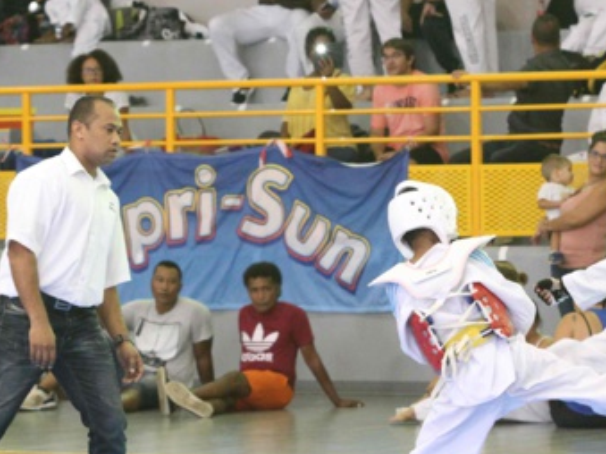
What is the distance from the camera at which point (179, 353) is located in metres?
17.7

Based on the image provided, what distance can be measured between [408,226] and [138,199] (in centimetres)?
1126

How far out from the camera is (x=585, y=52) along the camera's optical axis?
20.8 m

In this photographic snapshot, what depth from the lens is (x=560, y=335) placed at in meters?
15.2

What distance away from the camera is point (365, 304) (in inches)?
741

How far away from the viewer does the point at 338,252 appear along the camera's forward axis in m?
19.0

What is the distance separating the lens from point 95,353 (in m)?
9.54

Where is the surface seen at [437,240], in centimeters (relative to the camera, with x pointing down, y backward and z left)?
(6, -888, -59)

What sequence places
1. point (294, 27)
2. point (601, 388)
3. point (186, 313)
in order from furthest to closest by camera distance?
point (294, 27)
point (186, 313)
point (601, 388)

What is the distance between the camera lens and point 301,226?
19130 mm

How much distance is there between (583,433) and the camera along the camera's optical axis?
15146 mm

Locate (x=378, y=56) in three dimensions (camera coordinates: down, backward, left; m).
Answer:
(-1.86, -22.23, -0.82)

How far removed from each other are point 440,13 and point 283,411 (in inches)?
235

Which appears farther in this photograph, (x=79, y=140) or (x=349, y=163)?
(x=349, y=163)

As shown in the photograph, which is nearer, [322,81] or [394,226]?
[394,226]

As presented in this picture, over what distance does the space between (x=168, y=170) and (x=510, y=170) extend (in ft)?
11.4

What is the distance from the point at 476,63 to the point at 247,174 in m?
2.94

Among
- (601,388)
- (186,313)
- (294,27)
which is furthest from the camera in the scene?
(294,27)

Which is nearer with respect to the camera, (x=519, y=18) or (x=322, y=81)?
(x=322, y=81)

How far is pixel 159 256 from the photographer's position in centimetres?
1970

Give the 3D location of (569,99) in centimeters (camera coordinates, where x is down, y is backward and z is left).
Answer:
(-122, -1942, -254)

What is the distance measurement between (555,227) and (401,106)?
9.54 ft

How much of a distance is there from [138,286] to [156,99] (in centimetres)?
409
